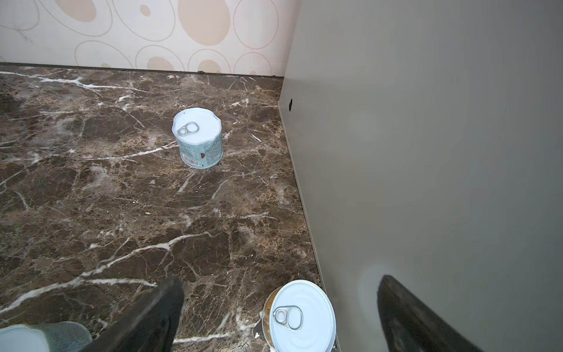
| the orange-labelled can at pixel <301, 317> gripper-relative location | right: 2.6 centimetres; down: 14.0 centimetres; forward: 6.8 centimetres |
| the pale blue can at pixel <198, 140> lateral displacement | left: 12.1 centimetres |
